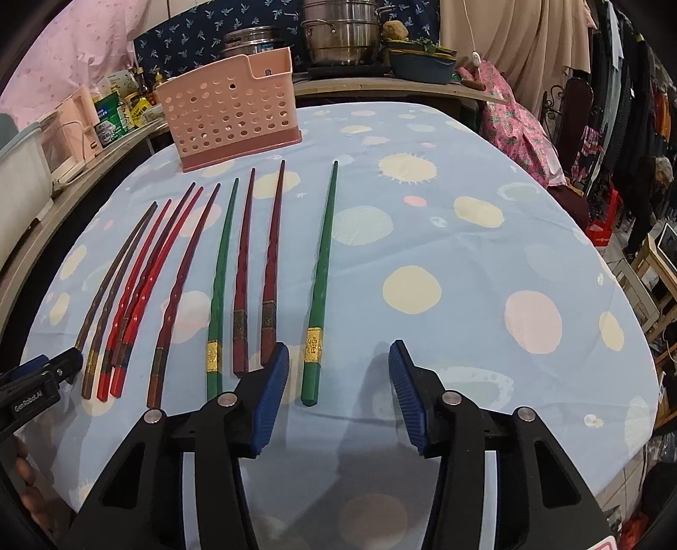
Depth reading at the spot at (504, 148)? Roughly is fine.
696 millimetres
distance from camera to the spot at (244, 175)? Roughly is fine.
267 millimetres
What's the z-distance of the spot at (387, 89) from the camera? Roughly is fine.
554 millimetres
How far is the spot at (284, 404) from me, looking through this camera? Roughly is fine.
116 millimetres
